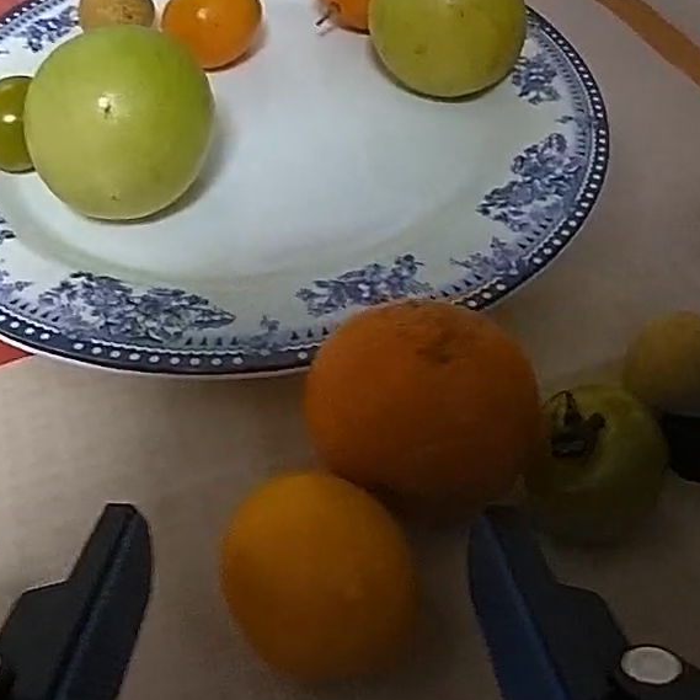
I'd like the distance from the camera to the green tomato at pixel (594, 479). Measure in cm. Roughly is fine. around 13 cm
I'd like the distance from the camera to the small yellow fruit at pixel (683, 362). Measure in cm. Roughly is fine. around 14 cm
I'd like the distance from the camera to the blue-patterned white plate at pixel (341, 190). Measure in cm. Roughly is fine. around 20 cm
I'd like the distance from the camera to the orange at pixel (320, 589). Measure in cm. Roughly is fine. around 11 cm
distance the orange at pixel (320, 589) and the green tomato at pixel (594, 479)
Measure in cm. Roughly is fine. around 5 cm
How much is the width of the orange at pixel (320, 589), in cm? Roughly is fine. around 3 cm
